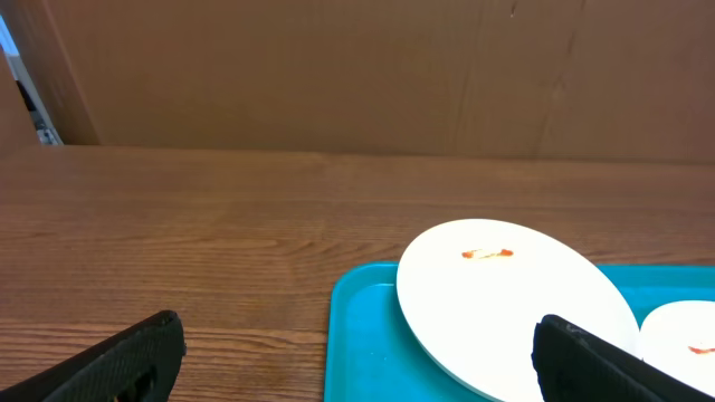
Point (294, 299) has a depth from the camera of 12.8 inches.
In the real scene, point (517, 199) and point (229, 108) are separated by 18.1 inches, point to point.
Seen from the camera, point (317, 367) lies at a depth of 10.5 inches.
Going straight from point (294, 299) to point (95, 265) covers 8.1 inches.
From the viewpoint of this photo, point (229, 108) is 23.0 inches away.
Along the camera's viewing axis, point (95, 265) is 14.0 inches out.
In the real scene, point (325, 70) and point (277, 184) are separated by 7.5 inches, point to point.
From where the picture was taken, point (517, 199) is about 19.3 inches away.
